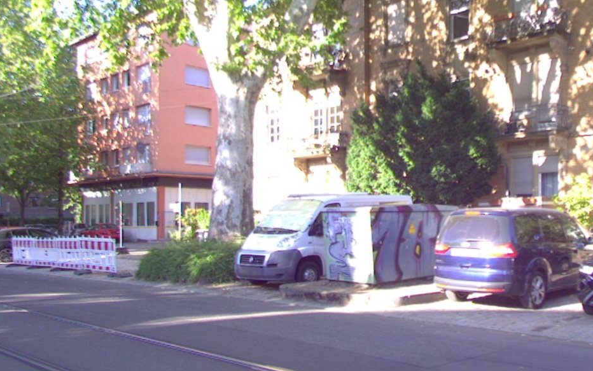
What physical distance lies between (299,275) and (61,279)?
34.1ft

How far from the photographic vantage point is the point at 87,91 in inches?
1837

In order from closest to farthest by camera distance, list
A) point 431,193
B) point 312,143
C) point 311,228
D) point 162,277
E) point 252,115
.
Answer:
point 311,228, point 162,277, point 252,115, point 431,193, point 312,143

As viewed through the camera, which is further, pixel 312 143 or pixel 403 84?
pixel 312 143

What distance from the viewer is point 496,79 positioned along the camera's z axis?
24920mm

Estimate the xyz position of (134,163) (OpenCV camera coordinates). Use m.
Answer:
(-11.49, -1.46, 48.55)

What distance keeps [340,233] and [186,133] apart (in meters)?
36.1

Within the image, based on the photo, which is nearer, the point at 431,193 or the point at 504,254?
the point at 504,254

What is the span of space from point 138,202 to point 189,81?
9.25m

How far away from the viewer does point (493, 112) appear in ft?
81.6

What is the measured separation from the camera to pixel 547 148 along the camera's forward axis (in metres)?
23.0

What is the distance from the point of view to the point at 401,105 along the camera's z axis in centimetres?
2386

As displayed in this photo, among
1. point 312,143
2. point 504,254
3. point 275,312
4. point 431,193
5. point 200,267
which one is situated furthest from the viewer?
point 312,143

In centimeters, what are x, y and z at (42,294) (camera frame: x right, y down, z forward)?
(-572, 247, 1558)

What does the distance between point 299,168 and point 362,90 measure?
5277 millimetres

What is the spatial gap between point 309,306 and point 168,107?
1428 inches

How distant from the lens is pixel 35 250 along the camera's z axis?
24.5 meters

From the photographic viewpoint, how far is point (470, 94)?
25796 mm

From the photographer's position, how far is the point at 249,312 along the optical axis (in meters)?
11.5

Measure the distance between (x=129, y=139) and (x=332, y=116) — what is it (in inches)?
760

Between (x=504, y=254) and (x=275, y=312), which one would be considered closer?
(x=504, y=254)

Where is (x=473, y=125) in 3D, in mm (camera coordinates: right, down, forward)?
(6336, -2121, 22124)

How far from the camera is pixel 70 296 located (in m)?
15.1
